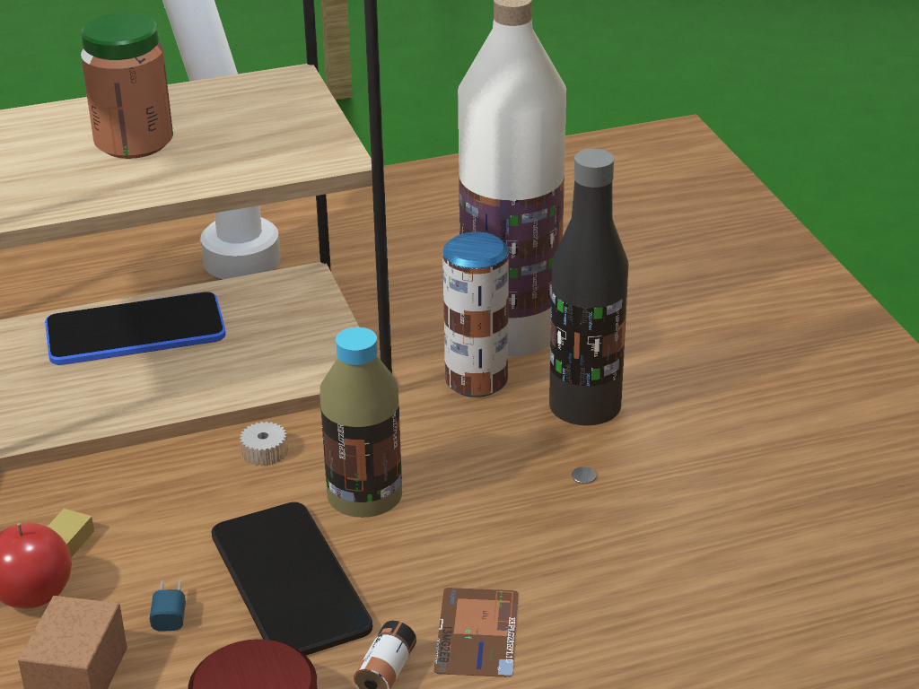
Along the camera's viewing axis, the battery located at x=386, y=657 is 1.17 m out.
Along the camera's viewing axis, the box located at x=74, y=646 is 1.15 m out.
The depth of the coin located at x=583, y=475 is 1.36 m.
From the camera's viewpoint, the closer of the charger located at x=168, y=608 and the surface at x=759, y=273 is the charger located at x=168, y=608.
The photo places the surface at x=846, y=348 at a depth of 1.50 m.
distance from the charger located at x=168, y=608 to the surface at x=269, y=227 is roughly 0.50 m
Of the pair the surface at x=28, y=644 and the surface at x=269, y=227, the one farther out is the surface at x=269, y=227.
